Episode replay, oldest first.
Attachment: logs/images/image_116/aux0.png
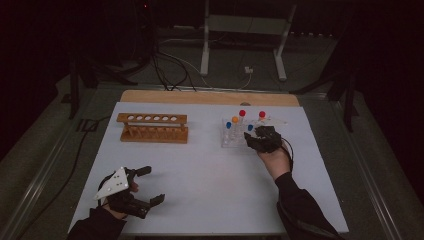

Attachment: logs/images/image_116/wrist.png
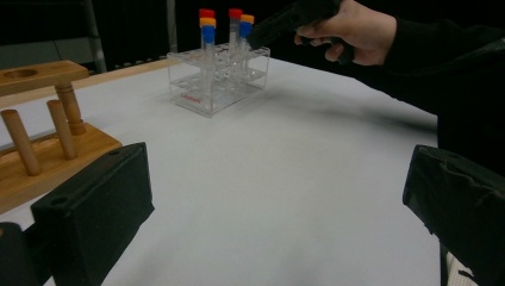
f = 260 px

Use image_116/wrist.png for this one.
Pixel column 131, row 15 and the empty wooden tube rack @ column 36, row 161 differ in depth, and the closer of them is the empty wooden tube rack @ column 36, row 161.
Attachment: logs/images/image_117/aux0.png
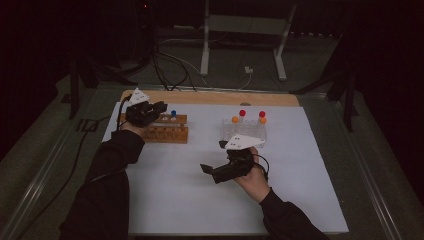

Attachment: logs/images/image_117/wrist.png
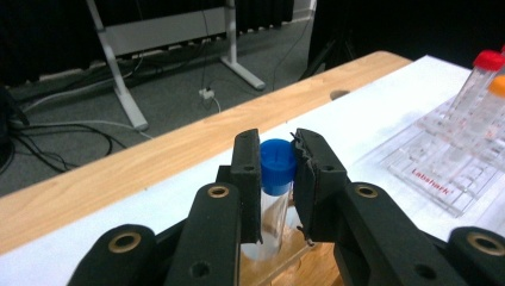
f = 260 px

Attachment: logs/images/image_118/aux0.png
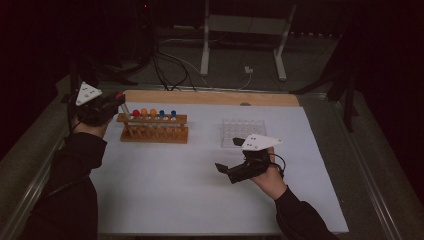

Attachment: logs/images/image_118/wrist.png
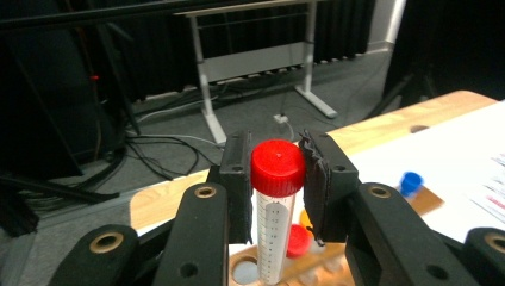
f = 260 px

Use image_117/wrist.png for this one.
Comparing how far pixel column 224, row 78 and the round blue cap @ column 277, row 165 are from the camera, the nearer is the round blue cap @ column 277, row 165.
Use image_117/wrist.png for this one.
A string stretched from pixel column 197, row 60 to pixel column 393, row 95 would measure 174.7 centimetres.
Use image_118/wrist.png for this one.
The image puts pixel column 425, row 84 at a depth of 145.2 centimetres.
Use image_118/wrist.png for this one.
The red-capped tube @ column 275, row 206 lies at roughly 9.8 centimetres from the camera.
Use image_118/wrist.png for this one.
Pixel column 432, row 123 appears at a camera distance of 53.3 centimetres.
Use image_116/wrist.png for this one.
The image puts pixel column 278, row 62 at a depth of 65.1 centimetres.
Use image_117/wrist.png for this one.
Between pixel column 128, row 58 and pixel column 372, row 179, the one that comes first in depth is pixel column 372, row 179.
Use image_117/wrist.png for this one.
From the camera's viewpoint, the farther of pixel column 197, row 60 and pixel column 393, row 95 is pixel column 197, row 60.
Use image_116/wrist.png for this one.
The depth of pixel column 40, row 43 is 140.6 centimetres.
